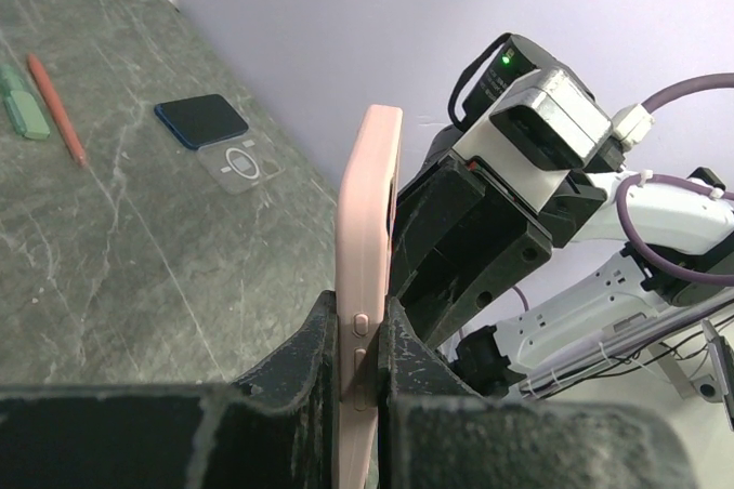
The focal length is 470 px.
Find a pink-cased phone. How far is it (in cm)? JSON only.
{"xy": [366, 203], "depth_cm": 10.7}
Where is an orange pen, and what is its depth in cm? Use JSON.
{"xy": [38, 71], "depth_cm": 46.9}
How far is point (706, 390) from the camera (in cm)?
87.9
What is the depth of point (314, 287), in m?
0.634
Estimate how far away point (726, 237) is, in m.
0.439
